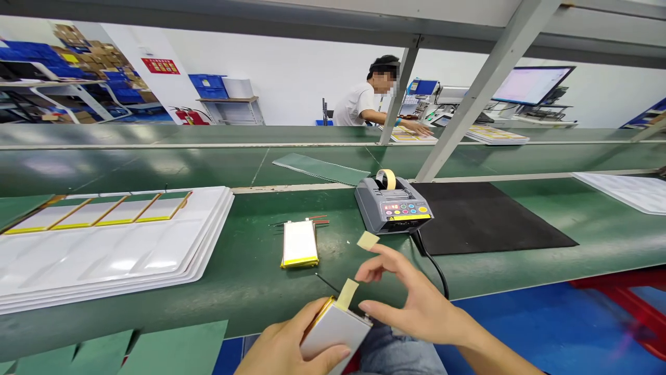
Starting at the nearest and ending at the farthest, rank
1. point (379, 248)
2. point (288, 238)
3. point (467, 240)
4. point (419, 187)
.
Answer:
point (379, 248) < point (288, 238) < point (467, 240) < point (419, 187)

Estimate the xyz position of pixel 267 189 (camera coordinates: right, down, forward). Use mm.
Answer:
(-248, 11, 552)

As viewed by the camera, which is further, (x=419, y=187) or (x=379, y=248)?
(x=419, y=187)

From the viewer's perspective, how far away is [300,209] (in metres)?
0.487

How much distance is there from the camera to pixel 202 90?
2.403 meters

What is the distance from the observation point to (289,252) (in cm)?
31.8

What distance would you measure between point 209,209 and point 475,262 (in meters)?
0.664

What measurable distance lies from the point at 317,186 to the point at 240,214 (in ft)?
0.833

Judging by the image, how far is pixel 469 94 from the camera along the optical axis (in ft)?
1.283

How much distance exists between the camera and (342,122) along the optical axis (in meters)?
1.418

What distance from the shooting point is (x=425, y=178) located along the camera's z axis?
0.606 m

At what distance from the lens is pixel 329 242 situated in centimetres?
39.4

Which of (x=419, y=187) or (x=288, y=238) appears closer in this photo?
(x=288, y=238)

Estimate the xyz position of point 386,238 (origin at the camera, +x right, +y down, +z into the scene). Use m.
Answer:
(0.111, 0.165, 0.391)

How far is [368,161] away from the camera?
1136 millimetres

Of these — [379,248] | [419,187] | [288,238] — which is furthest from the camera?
[419,187]

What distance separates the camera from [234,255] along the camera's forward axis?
35.8cm

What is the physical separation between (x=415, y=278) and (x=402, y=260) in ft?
0.077

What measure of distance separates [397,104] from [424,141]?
400 mm

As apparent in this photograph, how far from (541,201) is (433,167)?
0.510 meters

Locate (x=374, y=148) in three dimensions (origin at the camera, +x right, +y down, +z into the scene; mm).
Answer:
(205, -302, 975)

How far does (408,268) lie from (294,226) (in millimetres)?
262
